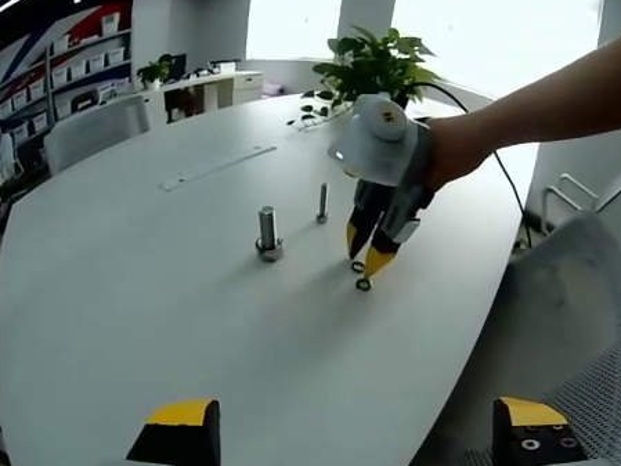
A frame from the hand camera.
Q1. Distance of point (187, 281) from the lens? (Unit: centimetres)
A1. approximately 33.5cm

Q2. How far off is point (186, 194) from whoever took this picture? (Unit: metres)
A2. approximately 0.521m

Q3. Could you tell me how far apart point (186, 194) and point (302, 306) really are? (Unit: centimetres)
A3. approximately 35.0cm

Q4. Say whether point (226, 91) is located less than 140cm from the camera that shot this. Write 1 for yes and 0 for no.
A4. 0

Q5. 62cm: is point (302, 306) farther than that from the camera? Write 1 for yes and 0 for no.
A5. 0

